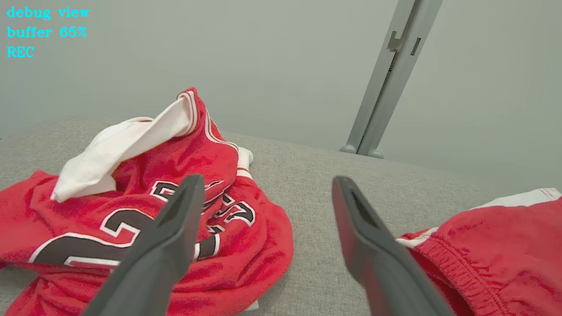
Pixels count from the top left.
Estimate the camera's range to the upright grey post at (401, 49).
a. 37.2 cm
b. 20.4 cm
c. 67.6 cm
c.
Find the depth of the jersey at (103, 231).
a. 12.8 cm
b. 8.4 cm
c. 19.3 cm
c.
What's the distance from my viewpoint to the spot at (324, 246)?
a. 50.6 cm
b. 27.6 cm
b.
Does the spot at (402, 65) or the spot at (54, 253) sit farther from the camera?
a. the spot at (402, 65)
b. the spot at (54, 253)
a.
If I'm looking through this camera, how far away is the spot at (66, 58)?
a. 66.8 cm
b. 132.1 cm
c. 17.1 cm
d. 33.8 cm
a.
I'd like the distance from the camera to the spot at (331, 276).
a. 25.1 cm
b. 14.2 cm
a.
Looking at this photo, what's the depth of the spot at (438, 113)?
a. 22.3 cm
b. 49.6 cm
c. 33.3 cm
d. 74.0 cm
d.
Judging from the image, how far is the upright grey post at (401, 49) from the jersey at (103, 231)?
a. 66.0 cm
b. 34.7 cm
a.
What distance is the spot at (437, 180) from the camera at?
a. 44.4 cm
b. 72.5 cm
a.
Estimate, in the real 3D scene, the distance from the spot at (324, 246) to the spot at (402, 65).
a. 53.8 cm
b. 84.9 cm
a.
